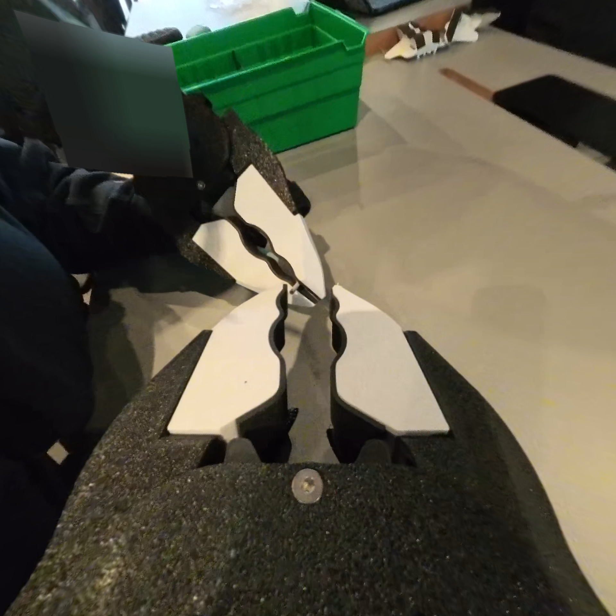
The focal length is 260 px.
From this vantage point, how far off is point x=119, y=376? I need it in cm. about 23.7 cm
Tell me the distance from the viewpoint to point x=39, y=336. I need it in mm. about 192 mm
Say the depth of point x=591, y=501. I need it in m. about 0.149 m
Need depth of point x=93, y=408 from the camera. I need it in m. about 0.223 m
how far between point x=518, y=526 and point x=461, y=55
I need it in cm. about 68.8 cm
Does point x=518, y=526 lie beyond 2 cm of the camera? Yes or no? yes
